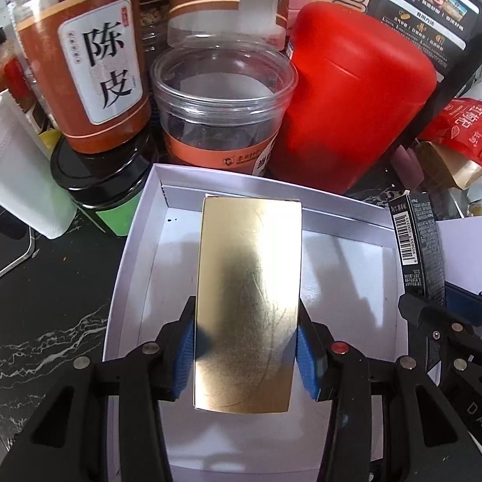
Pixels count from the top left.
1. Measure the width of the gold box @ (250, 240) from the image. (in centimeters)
Around 4.1 cm, I'd say.
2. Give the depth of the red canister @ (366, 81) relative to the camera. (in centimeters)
Maybe 9.1 cm.
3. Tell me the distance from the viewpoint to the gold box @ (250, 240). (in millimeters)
Its depth is about 96 mm.
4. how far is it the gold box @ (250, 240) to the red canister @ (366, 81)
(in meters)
0.104 m or so.
